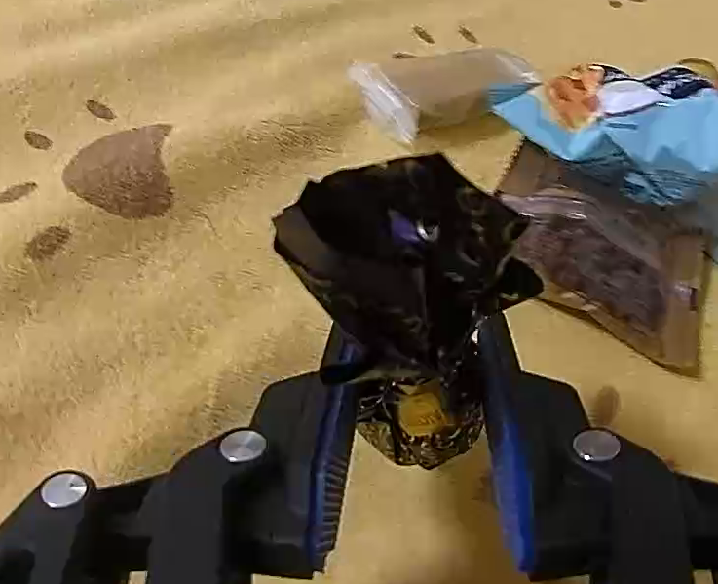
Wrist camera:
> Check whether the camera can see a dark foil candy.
Yes
